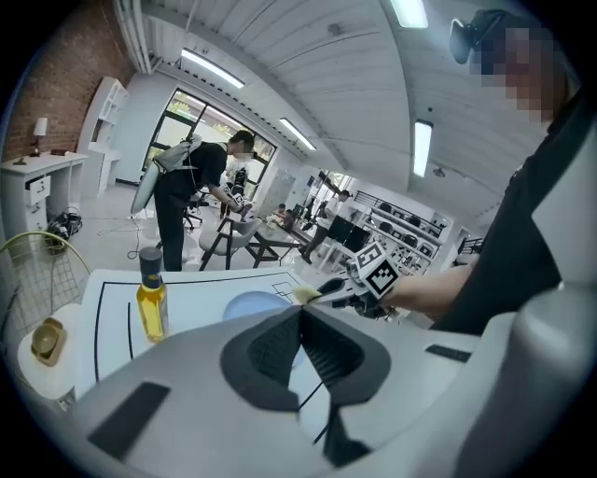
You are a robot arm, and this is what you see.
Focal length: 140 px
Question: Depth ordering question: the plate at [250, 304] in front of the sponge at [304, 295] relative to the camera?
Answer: No.

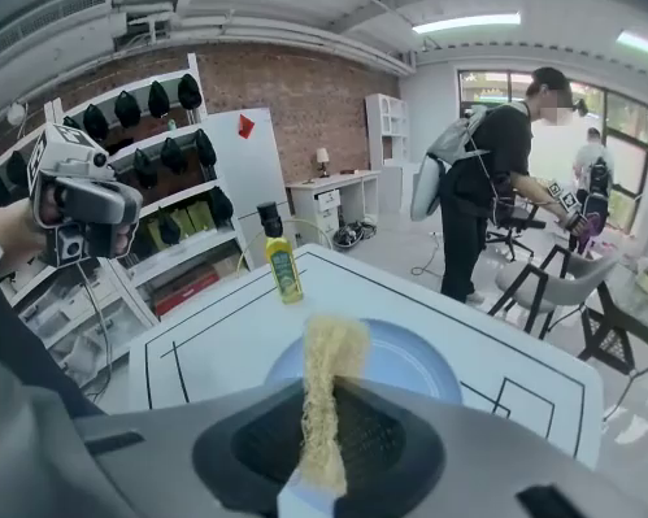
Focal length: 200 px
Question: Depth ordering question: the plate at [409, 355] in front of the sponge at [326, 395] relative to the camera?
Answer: No.

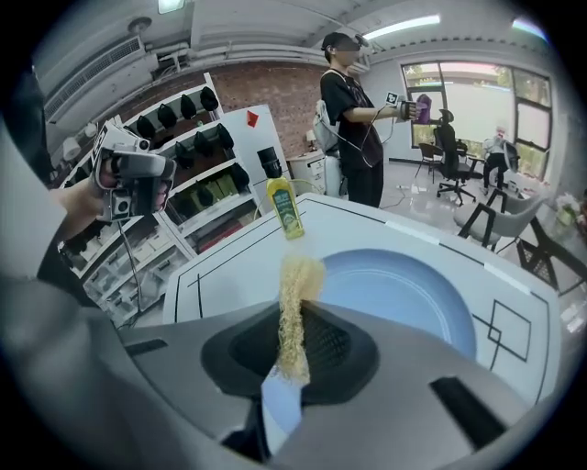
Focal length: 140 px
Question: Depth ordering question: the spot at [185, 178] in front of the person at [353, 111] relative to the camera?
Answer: No.

